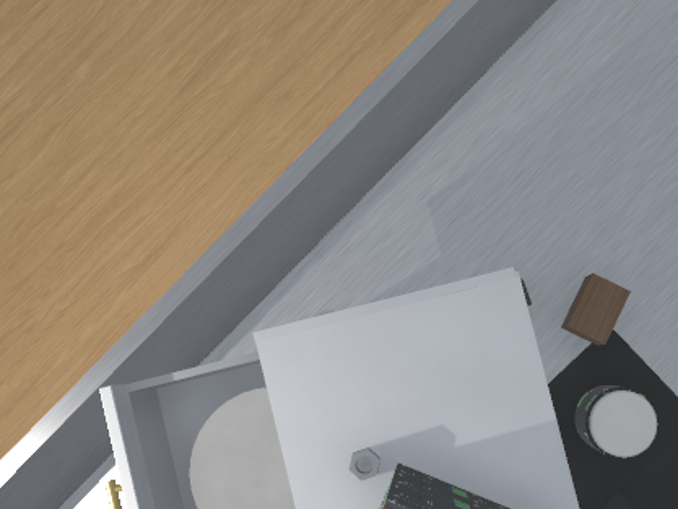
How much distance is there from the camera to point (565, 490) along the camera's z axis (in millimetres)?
824

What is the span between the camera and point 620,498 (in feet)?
3.819

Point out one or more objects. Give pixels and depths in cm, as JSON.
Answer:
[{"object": "jar", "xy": [617, 421], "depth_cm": 109.1}, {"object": "block", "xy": [595, 309], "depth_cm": 115.7}]

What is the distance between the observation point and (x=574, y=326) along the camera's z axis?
1.158 meters

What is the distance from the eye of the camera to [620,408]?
1.093 meters

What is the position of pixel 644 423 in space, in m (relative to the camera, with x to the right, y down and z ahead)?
(0.372, 0.205, 1.088)

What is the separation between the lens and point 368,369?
0.854 m

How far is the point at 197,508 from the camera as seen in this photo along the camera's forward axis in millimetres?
979

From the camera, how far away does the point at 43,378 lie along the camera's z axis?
205.6 centimetres

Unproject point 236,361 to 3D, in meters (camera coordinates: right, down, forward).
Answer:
(-0.099, 0.105, 0.901)

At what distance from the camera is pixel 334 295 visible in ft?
4.119
